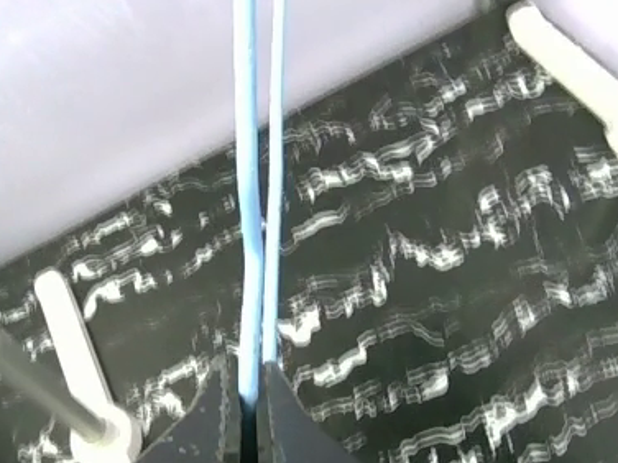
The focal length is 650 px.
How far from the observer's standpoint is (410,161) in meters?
0.679

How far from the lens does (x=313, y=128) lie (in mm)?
717

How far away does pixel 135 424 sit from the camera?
554 mm

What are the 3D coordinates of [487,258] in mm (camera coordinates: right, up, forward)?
(164, -26, 612)

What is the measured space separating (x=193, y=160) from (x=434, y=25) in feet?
1.044

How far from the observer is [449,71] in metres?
0.735

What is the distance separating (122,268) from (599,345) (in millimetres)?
453

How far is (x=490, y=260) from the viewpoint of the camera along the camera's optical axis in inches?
24.02

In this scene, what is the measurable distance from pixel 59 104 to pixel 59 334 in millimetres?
220

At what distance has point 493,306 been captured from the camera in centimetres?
58.6

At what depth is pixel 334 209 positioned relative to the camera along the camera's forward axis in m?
0.659

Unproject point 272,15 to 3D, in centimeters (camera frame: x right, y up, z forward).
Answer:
(-3.8, 21.3, 65.4)

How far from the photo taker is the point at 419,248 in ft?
2.051

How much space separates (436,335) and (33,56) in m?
0.429

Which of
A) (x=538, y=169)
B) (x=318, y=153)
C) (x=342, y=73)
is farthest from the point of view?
(x=342, y=73)

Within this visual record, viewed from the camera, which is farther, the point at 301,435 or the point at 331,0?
the point at 331,0

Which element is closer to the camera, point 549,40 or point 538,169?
point 538,169
